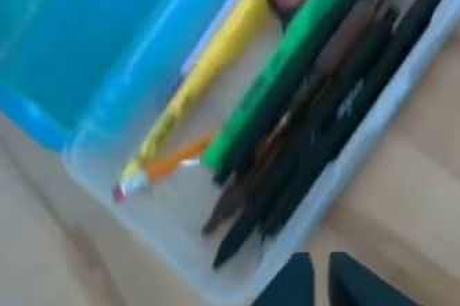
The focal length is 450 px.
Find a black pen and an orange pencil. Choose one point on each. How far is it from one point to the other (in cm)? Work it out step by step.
Black pen: pixel (369, 50), depth ≈ 19.6 cm
Orange pencil: pixel (147, 175), depth ≈ 25.5 cm
Offset across the image ≈ 12.6 cm
Depth offset = 25.5 − 19.6 = 5.9 cm
Distance = √(offset across the image² + depth offset²) = √(12.6² + 5.9²) = 13.9 cm
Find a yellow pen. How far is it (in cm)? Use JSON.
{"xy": [250, 14], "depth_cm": 24.5}
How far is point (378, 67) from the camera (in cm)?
19.6
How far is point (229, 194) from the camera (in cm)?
21.8
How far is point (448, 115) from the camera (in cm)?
20.4
